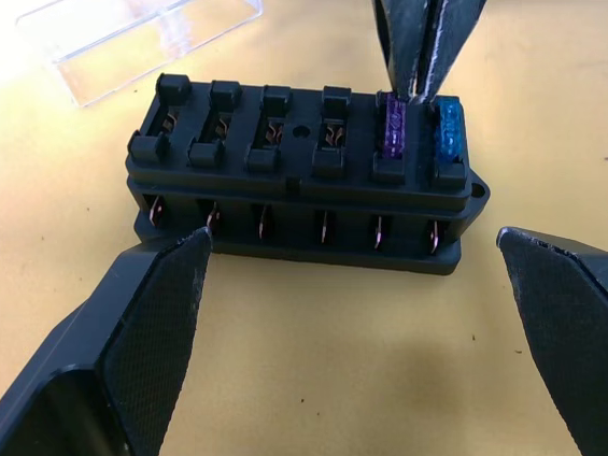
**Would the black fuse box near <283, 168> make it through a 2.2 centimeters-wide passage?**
no

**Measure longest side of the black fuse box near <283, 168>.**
around 10.5 centimeters

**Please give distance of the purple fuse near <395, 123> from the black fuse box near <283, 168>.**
around 3.3 centimeters

